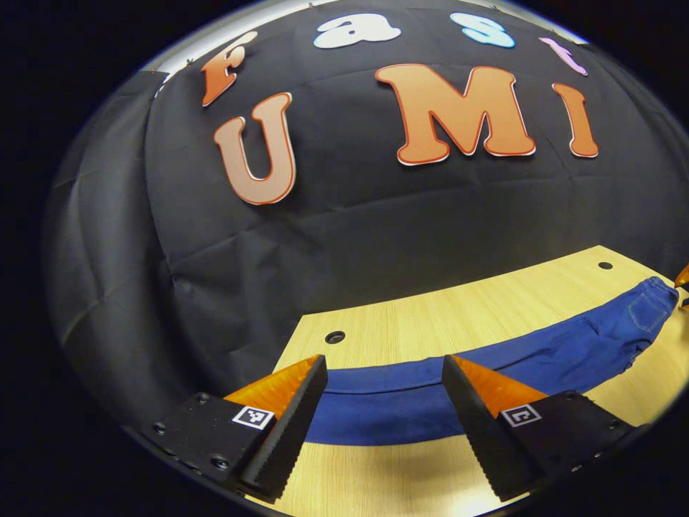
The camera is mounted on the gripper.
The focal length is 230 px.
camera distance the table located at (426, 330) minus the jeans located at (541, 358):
0.24 metres
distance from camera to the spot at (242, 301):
0.68 metres
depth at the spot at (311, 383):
0.11 metres
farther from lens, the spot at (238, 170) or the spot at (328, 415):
The spot at (238, 170)
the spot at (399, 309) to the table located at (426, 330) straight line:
0.13 metres
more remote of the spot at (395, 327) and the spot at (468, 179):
The spot at (395, 327)
